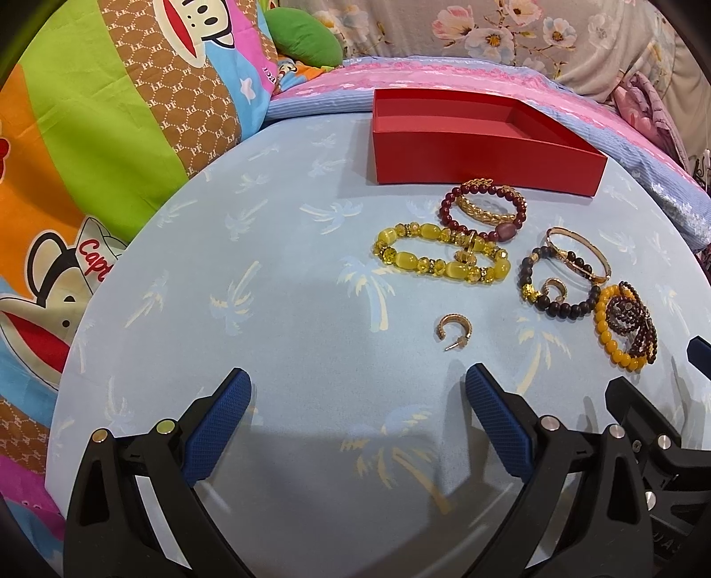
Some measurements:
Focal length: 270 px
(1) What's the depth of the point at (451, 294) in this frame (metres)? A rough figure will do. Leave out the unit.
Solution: 0.15
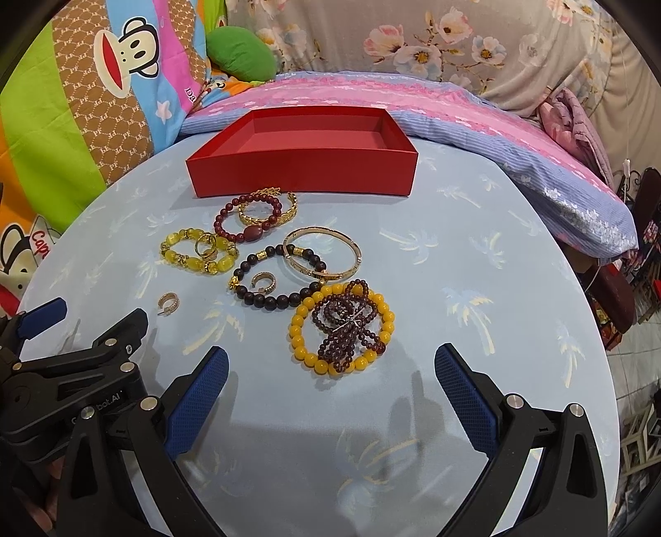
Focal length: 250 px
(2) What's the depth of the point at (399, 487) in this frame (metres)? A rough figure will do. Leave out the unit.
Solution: 0.09
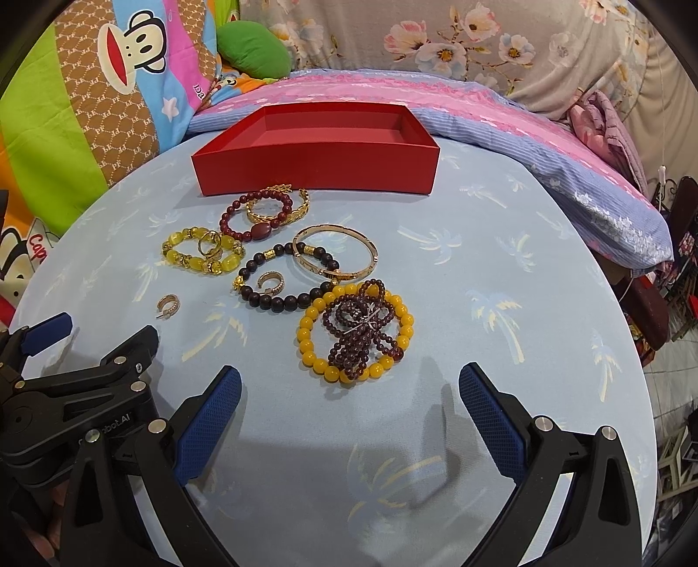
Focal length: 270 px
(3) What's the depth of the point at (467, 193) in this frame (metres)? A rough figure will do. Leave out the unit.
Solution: 0.25
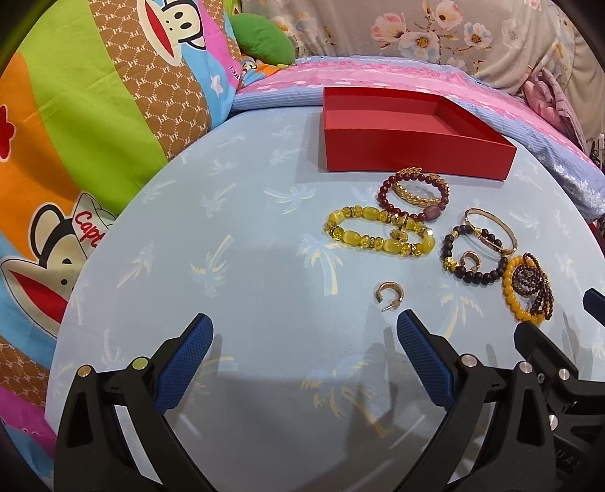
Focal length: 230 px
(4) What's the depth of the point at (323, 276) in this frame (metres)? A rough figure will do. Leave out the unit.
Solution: 0.16
